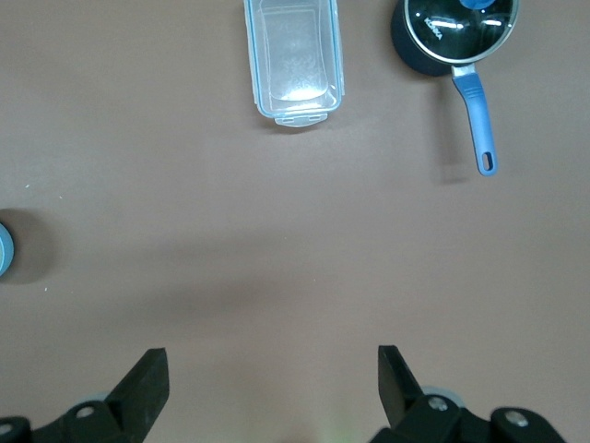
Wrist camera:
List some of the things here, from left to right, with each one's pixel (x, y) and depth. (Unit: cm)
- light blue round object: [6, 244]; 58.4 cm
- clear plastic food container: [295, 51]; 54.8 cm
- blue saucepan: [432, 37]; 52.5 cm
- glass pot lid: [449, 31]; 52.5 cm

